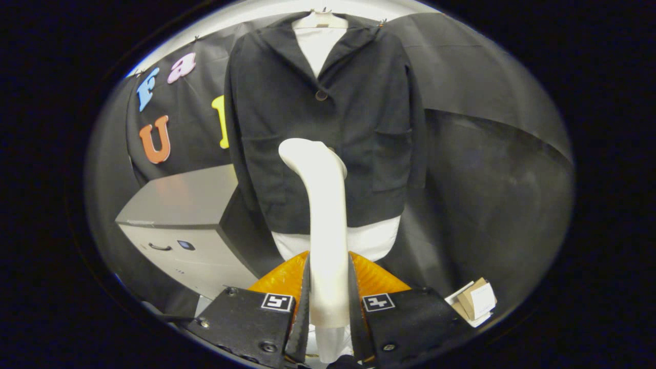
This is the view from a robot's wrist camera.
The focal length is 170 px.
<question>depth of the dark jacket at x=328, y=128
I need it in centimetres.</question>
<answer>28.5 cm.</answer>
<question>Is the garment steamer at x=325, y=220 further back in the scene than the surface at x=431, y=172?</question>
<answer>No.</answer>
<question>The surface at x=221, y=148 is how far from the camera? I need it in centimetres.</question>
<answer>66.4 cm.</answer>
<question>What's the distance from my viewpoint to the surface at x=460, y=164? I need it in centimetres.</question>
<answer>45.5 cm.</answer>
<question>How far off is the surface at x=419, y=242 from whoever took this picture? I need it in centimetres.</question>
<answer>84.7 cm.</answer>
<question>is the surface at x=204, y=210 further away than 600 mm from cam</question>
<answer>No.</answer>
